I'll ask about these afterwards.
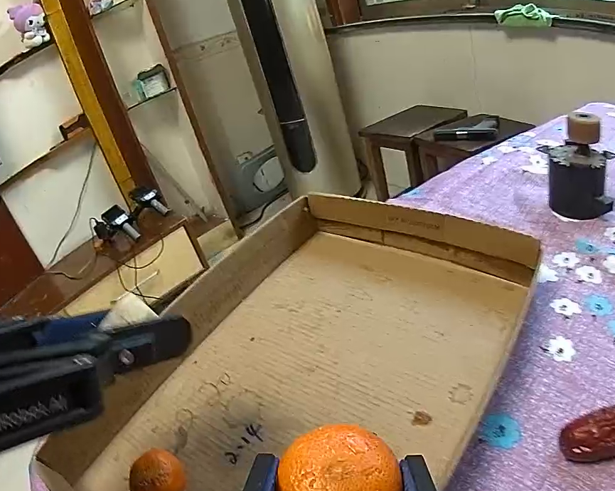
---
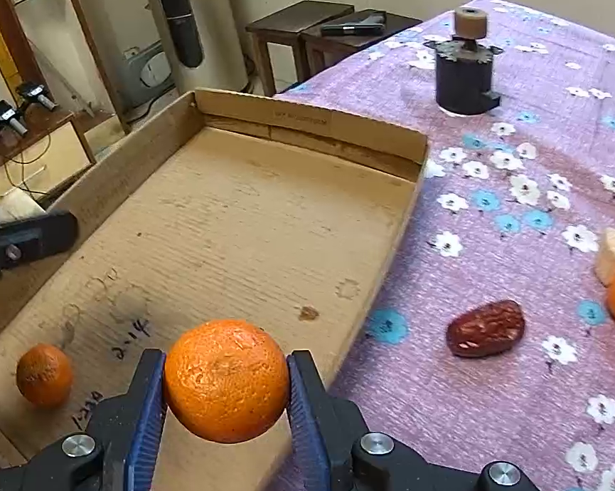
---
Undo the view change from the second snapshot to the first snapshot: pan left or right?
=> Right.
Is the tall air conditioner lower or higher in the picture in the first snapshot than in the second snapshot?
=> Lower.
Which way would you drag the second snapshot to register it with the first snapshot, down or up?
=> Down.
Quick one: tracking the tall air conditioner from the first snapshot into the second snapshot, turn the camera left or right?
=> Left.
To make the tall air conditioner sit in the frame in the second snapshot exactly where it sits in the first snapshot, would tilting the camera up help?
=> Yes.
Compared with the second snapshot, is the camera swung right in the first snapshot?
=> No.
